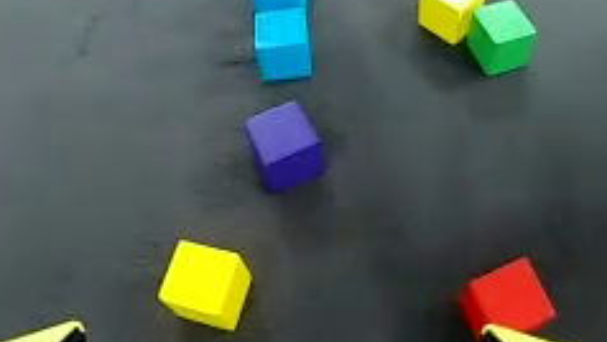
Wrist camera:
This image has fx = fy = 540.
Prompt: A person stands opposite the camera, facing it. Is 'reach right from the small purple cube @ (286, 144)' the right advice for getting the red cube @ (506, 297)?
Response: no

Prompt: If you tore the picture into two strips with a vertical tear separating the green cube @ (501, 37) from the small purple cube @ (286, 144), which strip would the small purple cube @ (286, 144) be on, the right or left strip?
Response: left

Prompt: If someone said the red cube @ (506, 297) is to the right of the yellow cube @ (207, 279) in this photo, would they be wrong?
Response: no

Prompt: Camera's view: is leftward or rightward the way to push the green cube @ (501, 37) so it ends up touching the yellow cube @ (207, 279)?
Response: leftward

